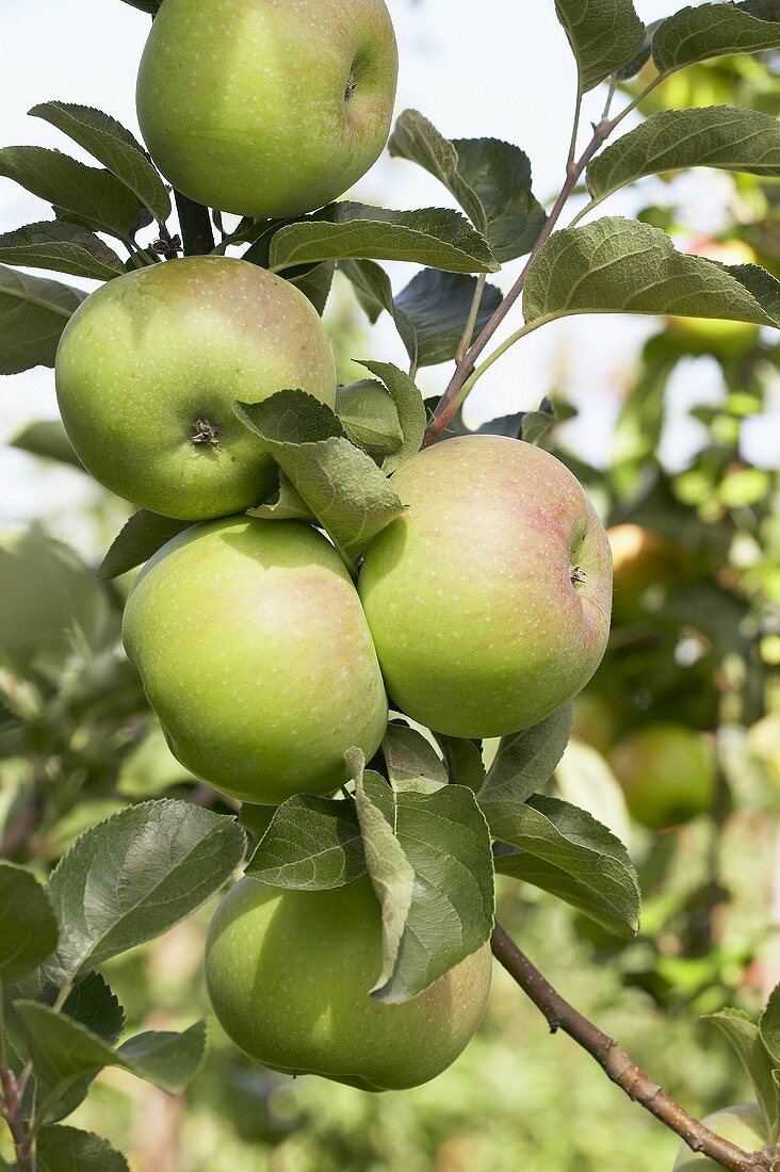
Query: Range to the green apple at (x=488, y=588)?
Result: Looks like 43.2 cm.
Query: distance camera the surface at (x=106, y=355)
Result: About 42.4 cm.
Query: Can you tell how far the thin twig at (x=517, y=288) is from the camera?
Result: I'd say 48.3 cm.
